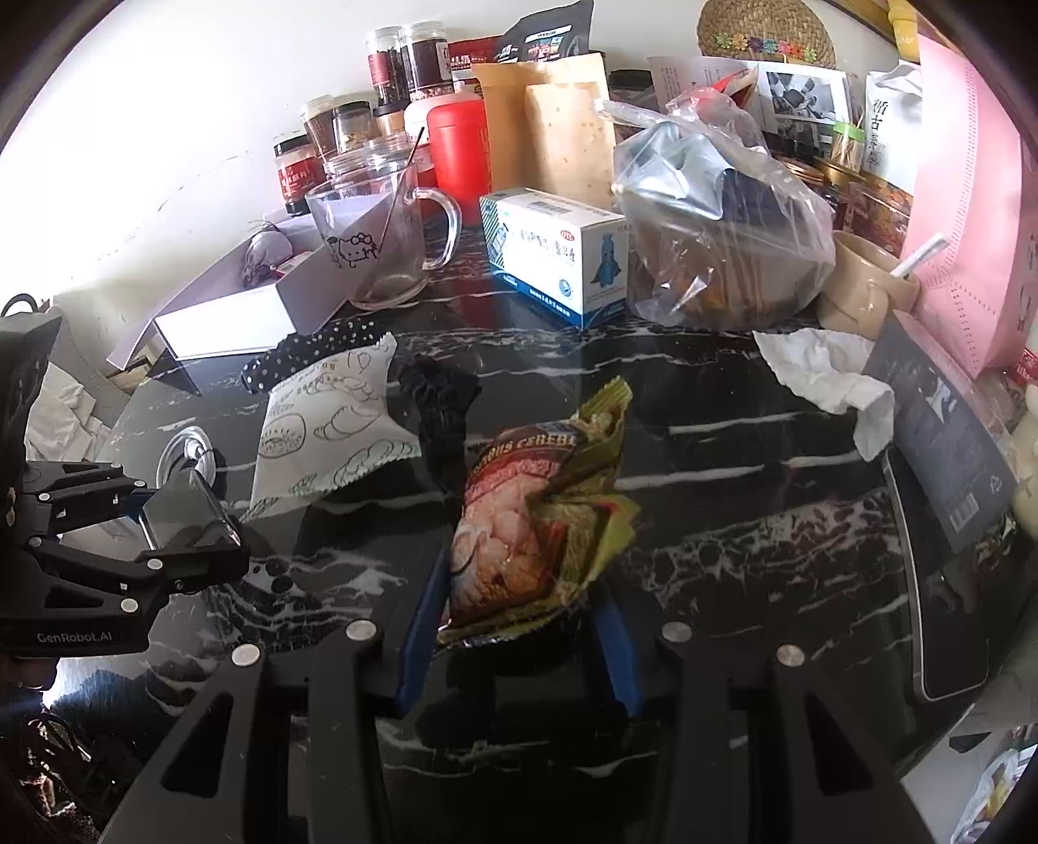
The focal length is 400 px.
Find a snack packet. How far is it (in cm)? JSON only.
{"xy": [542, 526], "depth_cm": 9.9}
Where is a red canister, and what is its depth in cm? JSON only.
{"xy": [459, 145], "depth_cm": 32.5}
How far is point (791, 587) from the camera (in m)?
0.129
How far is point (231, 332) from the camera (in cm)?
27.6
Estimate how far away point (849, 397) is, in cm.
15.1
